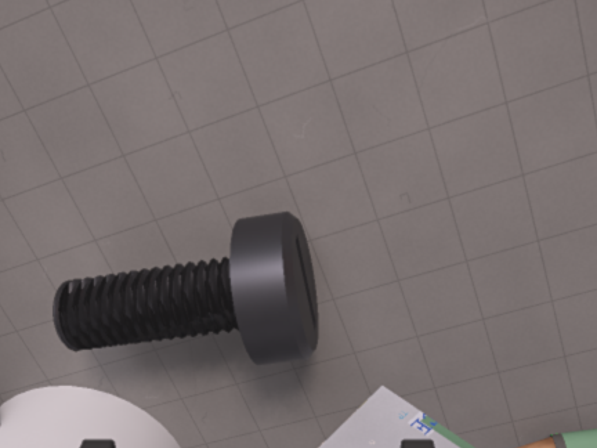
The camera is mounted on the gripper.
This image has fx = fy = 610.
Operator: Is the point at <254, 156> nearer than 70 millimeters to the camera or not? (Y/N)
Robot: N.
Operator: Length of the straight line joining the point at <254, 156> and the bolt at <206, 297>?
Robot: 40 millimeters.
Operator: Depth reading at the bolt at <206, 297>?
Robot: 151 millimeters.
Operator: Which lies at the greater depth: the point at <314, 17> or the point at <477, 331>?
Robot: The point at <477, 331>.
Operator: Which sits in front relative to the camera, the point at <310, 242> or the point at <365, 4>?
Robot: The point at <365, 4>.
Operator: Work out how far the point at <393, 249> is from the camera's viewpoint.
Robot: 170 millimeters.
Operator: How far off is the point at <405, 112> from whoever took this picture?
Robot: 156 millimeters.
